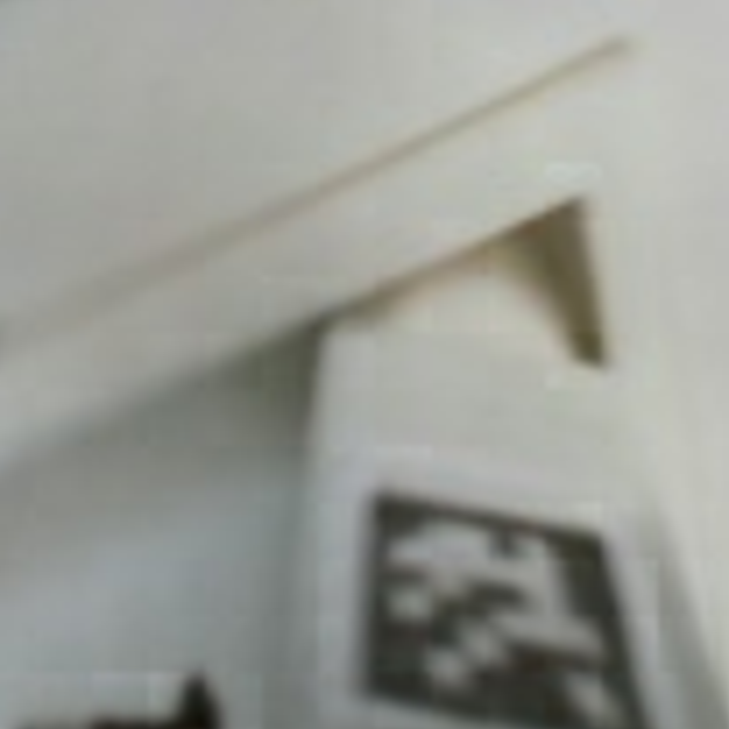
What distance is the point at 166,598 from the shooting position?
0.503 feet

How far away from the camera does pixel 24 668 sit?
156 millimetres

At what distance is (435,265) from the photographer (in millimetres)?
118

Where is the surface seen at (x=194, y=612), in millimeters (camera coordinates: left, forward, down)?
(23, 153, 18)

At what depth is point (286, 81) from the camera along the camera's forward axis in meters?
0.11

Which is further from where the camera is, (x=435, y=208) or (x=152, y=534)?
(x=152, y=534)

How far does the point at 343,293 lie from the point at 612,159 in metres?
0.03

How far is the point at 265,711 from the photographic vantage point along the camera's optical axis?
0.508 ft

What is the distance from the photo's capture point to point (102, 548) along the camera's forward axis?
15.3 cm

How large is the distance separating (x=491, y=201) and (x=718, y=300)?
2.4cm

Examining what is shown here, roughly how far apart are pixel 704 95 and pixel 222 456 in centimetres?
6.9

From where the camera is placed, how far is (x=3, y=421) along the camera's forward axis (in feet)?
0.40

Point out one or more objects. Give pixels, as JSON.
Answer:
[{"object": "leg", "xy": [506, 598]}]

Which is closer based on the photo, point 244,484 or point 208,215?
point 208,215

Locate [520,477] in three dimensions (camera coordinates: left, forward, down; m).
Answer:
(-0.012, 0.088, 0.005)

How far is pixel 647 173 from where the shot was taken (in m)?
0.11

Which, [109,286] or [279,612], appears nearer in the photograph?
[109,286]
